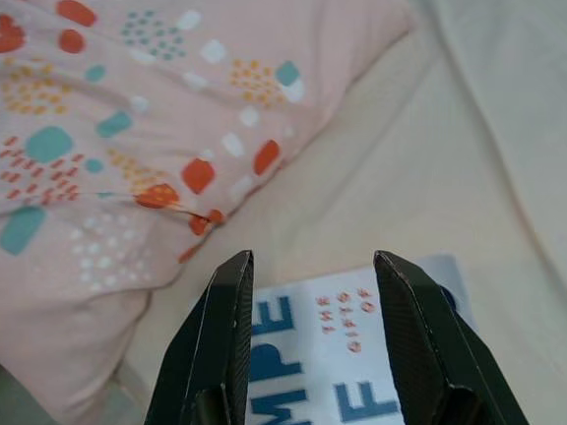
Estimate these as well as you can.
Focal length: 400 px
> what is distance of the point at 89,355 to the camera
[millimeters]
298 mm.
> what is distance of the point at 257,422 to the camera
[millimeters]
274 mm.
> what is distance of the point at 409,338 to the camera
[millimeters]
84 mm.
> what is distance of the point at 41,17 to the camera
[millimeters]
318 mm.
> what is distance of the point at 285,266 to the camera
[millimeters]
357 mm.
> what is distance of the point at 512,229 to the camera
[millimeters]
361 mm.
